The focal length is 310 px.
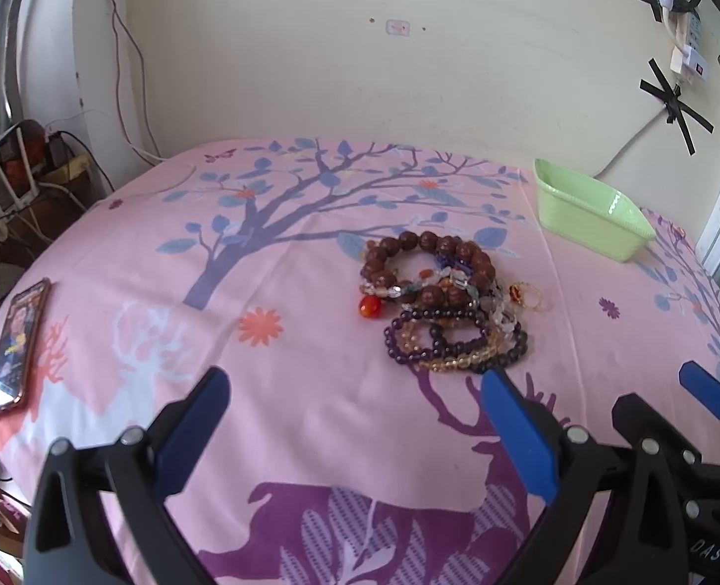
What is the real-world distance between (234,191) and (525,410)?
369mm

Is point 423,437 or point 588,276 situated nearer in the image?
point 423,437

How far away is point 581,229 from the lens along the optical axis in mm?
277

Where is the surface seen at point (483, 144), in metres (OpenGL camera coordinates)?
(0.202, 0.240, -0.429)

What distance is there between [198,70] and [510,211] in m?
0.584

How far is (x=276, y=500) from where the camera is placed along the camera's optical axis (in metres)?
0.120

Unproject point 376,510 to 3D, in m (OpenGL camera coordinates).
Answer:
(0.009, -0.105, -0.119)

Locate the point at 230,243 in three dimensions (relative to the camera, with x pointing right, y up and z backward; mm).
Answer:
(-120, 45, -262)

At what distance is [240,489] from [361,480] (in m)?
0.062

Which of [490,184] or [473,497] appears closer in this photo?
[473,497]

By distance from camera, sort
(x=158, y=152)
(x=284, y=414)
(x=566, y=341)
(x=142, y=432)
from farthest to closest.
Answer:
(x=158, y=152), (x=566, y=341), (x=284, y=414), (x=142, y=432)

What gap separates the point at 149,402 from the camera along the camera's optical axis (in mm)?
147

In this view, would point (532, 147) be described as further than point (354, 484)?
Yes

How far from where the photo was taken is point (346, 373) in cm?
17.4

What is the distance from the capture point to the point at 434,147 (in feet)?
1.496

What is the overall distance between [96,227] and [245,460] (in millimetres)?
378

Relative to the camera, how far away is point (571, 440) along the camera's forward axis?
62 mm

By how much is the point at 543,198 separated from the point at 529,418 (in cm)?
30.1

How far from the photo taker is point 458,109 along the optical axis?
15.71 inches

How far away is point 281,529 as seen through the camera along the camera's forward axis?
0.110 metres

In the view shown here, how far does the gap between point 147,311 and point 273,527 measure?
18.1cm

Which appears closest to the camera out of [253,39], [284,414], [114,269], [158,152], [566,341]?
[284,414]

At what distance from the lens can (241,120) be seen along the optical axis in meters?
0.474
